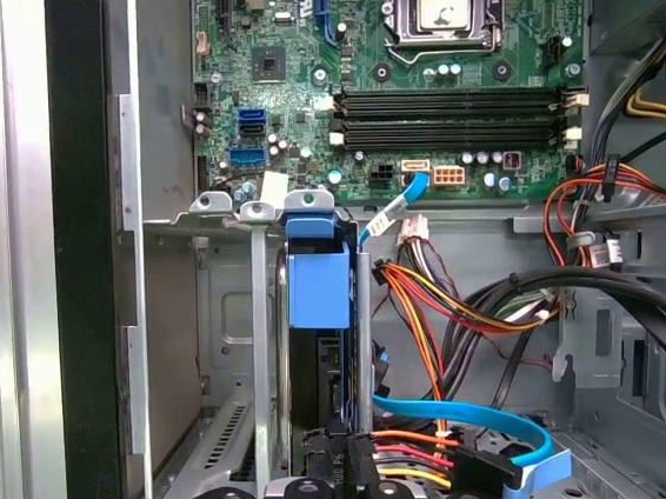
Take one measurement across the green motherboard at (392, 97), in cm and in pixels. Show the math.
Physical size ≈ 23.8 cm
Edge pixels: (195, 97), (586, 97)
Size in the image = 586 - 195 = 391 px
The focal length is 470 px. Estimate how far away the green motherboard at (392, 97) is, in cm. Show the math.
Distance = focal length · physical size / size in the image = 470 · 23.8 / 391 = 28.6 cm
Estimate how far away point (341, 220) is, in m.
0.168
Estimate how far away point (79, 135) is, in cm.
14.8
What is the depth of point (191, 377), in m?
0.295
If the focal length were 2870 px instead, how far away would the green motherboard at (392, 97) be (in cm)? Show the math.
Distance = focal length · physical size / size in the image = 2870 · 23.8 / 391 = 174.7 cm
